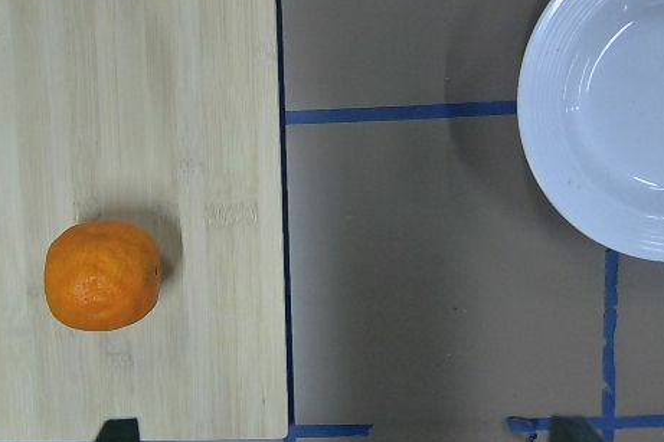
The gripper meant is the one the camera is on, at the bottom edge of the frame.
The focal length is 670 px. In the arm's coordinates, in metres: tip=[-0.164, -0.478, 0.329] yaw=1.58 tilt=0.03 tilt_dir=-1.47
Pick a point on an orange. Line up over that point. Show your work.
Orange: at (104, 272)
Where the gripper would land: (318, 224)
Offset right in the picture ≈ -0.138 m
Offset up in the picture ≈ -0.020 m
Picture right, in the arm's axes = (cos(yaw), sin(yaw)) = (cos(1.58), sin(1.58)) = (-0.009, 1.000)
Picture up, in the arm's axes = (-sin(yaw), cos(yaw)) = (-1.000, -0.009)
Move = offset right * picture right + offset up * picture up = -0.138 * (-0.009, 1.000) + (-0.020) * (-1.000, -0.009) = (0.021, -0.138) m
New position = tip + move = (-0.164, -0.478) + (0.021, -0.138) = (-0.143, -0.616) m
Length of the move = sqrt(0.021^2 + (-0.138)^2) = 0.140 m
Lined up before the move (within 0.02 m)? 0.140 >= 0.02, so no
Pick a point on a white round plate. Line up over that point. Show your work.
White round plate: at (630, 110)
Where the gripper would land: (318, 224)
Offset right in the picture ≈ 0.220 m
Offset up in the picture ≈ 0.081 m
Picture right, in the arm's axes = (cos(yaw), sin(yaw)) = (cos(1.58), sin(1.58)) = (-0.009, 1.000)
Picture up, in the arm's axes = (-sin(yaw), cos(yaw)) = (-1.000, -0.009)
Move = offset right * picture right + offset up * picture up = 0.220 * (-0.009, 1.000) + 0.081 * (-1.000, -0.009) = (-0.083, 0.219) m
New position = tip + move = (-0.164, -0.478) + (-0.083, 0.219) = (-0.247, -0.259) m
Length of the move = sqrt((-0.083)^2 + 0.219^2) = 0.234 m
Lined up before the move (within 0.02 m)? 0.234 >= 0.02, so no
